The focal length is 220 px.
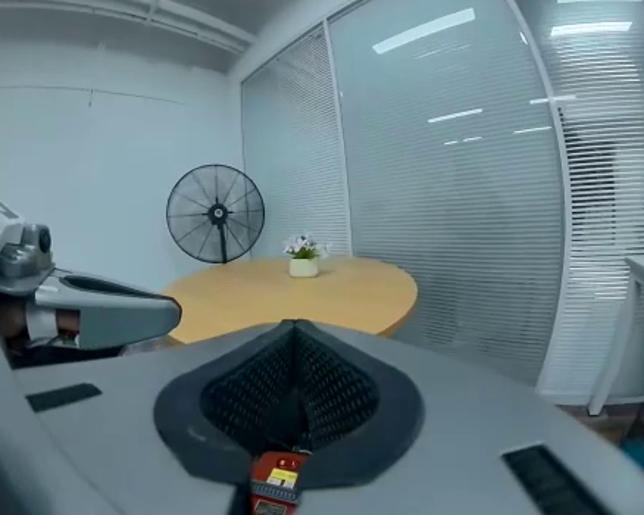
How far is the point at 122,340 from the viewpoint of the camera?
0.108 m

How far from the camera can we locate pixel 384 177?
1.128 meters

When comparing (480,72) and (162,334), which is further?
(480,72)

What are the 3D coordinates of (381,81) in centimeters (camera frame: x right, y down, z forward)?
(35.9, -94.4, 97.1)

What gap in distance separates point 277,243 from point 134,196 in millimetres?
1240

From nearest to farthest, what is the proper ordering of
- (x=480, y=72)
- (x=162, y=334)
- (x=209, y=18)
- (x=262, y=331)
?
(x=262, y=331) → (x=162, y=334) → (x=480, y=72) → (x=209, y=18)

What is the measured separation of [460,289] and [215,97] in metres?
2.524

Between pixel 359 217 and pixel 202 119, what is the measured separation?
5.653ft

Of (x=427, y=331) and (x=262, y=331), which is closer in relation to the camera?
(x=262, y=331)

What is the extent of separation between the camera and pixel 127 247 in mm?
1373

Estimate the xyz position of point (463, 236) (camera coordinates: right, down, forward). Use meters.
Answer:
(0.668, -0.077, 0.968)

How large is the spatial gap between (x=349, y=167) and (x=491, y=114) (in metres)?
0.791

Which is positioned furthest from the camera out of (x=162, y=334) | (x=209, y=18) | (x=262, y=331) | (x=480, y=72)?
(x=209, y=18)

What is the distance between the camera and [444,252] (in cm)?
104.0

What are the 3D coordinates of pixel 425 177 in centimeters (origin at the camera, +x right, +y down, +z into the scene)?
(51.9, -37.5, 100.3)

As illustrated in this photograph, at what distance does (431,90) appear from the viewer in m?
0.851

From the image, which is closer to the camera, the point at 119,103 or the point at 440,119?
the point at 440,119

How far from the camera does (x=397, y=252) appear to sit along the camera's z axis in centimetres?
118.7

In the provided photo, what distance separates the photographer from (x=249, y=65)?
152.8cm

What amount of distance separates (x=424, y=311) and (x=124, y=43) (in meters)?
3.088

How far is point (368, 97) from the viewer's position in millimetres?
1044

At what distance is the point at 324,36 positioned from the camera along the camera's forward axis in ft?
3.473

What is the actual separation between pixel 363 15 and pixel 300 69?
588 millimetres
